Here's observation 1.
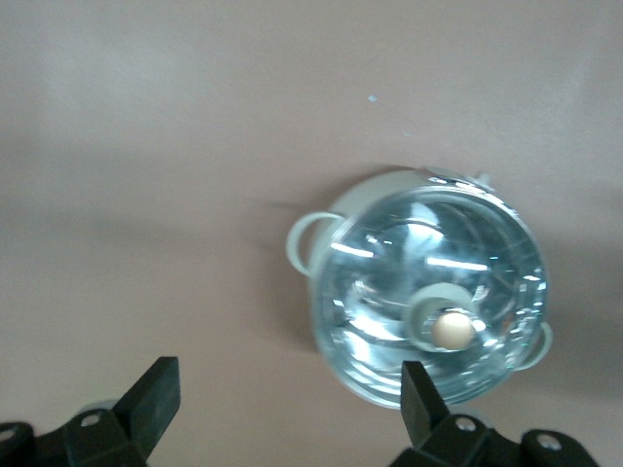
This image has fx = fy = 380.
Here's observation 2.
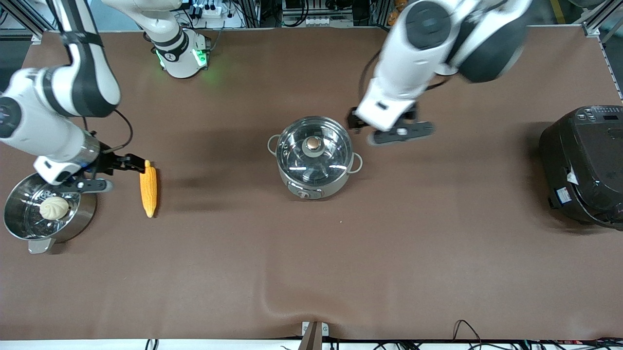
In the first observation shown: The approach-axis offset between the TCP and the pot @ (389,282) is 11.4 inches.
